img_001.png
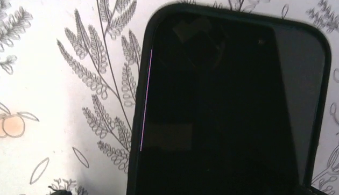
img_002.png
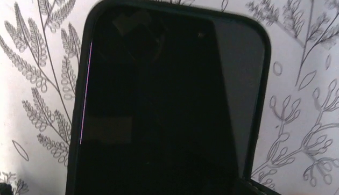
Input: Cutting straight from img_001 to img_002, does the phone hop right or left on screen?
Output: Left.
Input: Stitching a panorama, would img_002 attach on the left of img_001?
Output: No.
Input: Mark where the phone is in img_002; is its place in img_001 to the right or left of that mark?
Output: Right.
